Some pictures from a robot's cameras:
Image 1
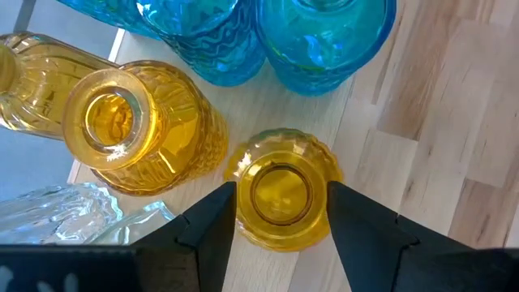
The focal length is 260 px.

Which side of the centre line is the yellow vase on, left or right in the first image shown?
left
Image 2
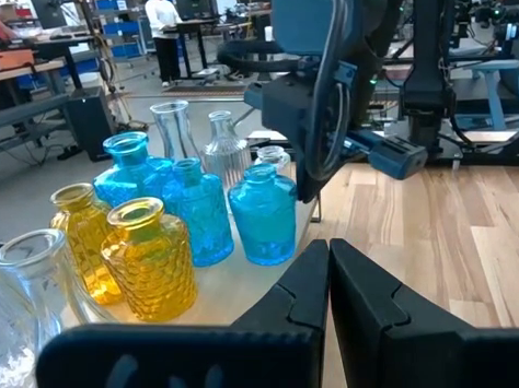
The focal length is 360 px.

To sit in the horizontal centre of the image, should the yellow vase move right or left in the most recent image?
right
